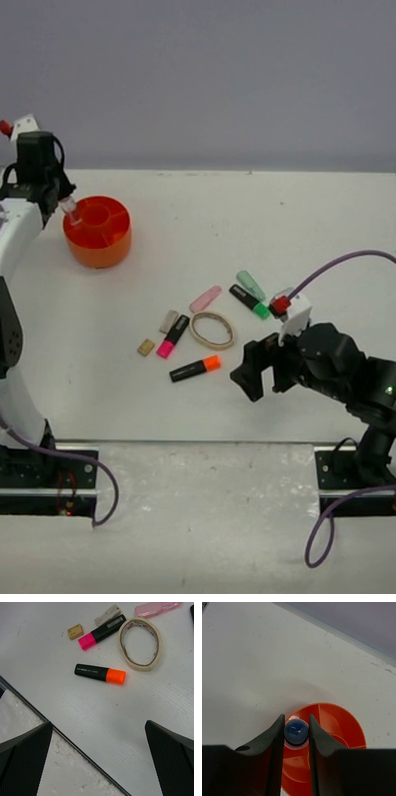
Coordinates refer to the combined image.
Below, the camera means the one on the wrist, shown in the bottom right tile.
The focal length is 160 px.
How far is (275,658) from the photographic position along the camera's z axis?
0.333 metres

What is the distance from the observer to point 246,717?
309mm

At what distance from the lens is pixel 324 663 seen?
13.78 inches

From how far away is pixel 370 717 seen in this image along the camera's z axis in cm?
35.2

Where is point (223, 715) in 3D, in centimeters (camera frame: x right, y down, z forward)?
(-14.4, 3.1, 30.3)

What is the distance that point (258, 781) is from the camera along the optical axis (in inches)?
2.44

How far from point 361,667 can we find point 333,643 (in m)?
0.087

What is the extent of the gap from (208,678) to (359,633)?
0.339 m

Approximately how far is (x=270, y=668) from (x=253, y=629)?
9.1 centimetres

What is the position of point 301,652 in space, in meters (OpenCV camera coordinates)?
(0.007, -0.102, 0.345)

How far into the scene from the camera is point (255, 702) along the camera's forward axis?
0.316 metres

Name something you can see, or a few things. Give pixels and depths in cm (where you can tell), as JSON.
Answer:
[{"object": "tub", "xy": [340, 719]}, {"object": "tube", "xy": [296, 731], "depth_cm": 12.3}]

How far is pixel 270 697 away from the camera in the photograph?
322 millimetres

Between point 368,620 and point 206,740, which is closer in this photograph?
point 206,740

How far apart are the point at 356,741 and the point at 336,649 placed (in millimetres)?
215

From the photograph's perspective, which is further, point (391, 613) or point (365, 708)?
point (365, 708)

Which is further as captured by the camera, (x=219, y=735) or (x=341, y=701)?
(x=341, y=701)

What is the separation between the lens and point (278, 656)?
1.099 ft
